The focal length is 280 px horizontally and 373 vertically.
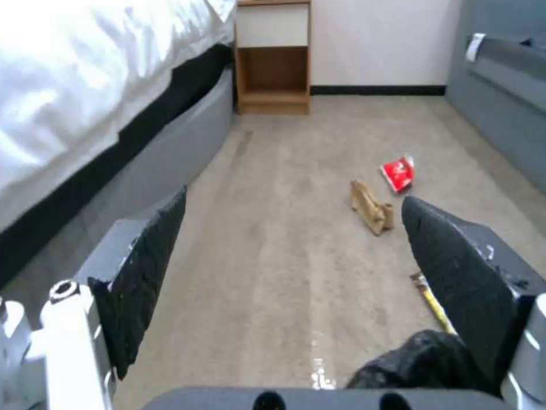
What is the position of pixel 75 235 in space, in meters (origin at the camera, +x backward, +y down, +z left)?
(-0.640, 0.053, 0.453)

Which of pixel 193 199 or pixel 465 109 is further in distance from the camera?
pixel 465 109

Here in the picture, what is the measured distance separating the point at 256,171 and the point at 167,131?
0.352m

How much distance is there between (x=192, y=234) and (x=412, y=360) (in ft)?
2.337

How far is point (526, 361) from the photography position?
8.0 centimetres

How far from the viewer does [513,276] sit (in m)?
0.086

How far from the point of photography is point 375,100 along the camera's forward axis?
5.647 feet

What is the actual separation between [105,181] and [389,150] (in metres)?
1.067

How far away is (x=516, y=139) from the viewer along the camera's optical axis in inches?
41.37

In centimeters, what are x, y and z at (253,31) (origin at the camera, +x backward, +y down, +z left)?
(-142.8, -65.9, 9.7)

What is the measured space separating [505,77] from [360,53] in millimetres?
778

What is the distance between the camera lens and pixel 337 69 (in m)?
1.751

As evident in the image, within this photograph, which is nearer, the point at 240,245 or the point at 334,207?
the point at 240,245

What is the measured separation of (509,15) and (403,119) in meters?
0.612

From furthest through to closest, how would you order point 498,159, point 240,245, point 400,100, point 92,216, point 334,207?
point 400,100
point 498,159
point 334,207
point 240,245
point 92,216

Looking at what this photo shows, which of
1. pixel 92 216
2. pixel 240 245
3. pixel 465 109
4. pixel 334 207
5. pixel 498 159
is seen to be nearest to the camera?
pixel 92 216

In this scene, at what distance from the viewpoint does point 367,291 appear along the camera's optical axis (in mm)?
677

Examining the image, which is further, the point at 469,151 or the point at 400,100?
the point at 400,100

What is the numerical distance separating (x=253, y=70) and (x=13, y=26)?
1.454 metres

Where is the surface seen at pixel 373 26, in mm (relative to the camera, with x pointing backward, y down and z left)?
(-1644, -783, -586)

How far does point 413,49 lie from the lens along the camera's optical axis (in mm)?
1657

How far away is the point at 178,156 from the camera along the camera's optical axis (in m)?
0.977

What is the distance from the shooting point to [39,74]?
1.415ft
